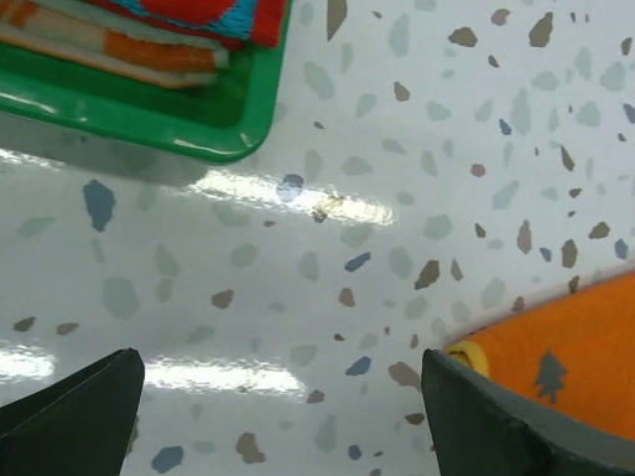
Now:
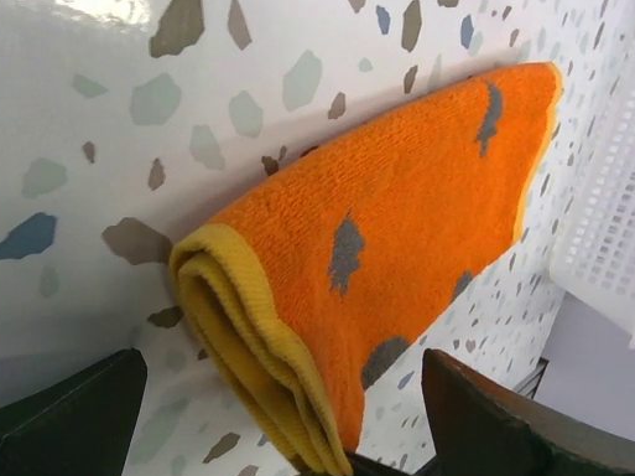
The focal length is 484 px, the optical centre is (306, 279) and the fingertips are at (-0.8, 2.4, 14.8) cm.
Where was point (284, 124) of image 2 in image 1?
[482, 316]
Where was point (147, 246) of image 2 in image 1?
[407, 376]
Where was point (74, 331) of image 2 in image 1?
[371, 416]
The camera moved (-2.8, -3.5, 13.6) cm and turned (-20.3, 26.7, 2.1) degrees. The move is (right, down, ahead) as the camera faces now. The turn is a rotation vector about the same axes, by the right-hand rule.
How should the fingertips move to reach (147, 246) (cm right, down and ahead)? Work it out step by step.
Match in image 1: (407, 376)
Lens distortion: small
Corrected for the turn = (407, 376) rotated by (20.3, -26.7, -2.1) degrees = (175, 200)
Shift in y = 200 - 246 = -46 px
Pixels from centre = 200 - 279 = -79 px
Depth = (focal length * move down - pixels from centre * move ahead) / shift = (484 * (-3.5) - (-79) * 13.6) / (-46) = (-1694 - (-1074.4)) / (-46) = -619.6 / (-46) = 13.5 cm
Right of the camera = (x - centre x) * depth / focal length = (147 - 306) * 13.5 / 484 = -4.4 cm
Down from the camera = (y - centre y) * depth / focal length = (246 - 279) * 13.5 / 484 = -0.9 cm
From the fingertips = (right, down, depth) - fingertips = (-4.4, -0.9, 13.5) - (-0.8, 2.4, 14.8) = (-3.6, -3.3, -1.3) cm
Between the fingers? no
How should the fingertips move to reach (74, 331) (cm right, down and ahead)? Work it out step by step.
Match in image 1: (371, 416)
Lens distortion: small
Corrected for the turn = (371, 416) rotated by (20.3, -26.7, -2.1) degrees = (140, 242)
Shift in y = 242 - 331 = -89 px
Pixels from centre = 242 - 279 = -37 px
Depth = (focal length * move down - pixels from centre * move ahead) / shift = (484 * (-3.5) - (-37) * 13.6) / (-89) = (-1694 - (-503.2)) / (-89) = -1190.8 / (-89) = 13.4 cm
Right of the camera = (x - centre x) * depth / focal length = (74 - 306) * 13.4 / 484 = -6.4 cm
Down from the camera = (y - centre y) * depth / focal length = (331 - 279) * 13.4 / 484 = 1.4 cm
From the fingertips = (right, down, depth) - fingertips = (-6.4, 1.4, 13.4) - (-0.8, 2.4, 14.8) = (-5.6, -1.0, -1.4) cm
Between the fingers? no
